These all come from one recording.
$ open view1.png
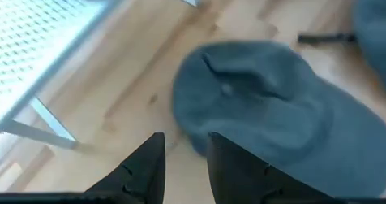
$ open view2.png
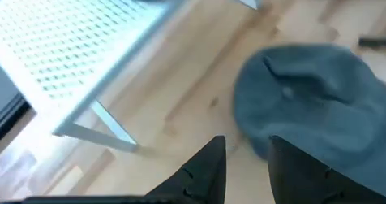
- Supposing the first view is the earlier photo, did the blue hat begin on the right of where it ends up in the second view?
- no
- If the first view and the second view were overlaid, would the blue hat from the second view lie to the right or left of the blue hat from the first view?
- right
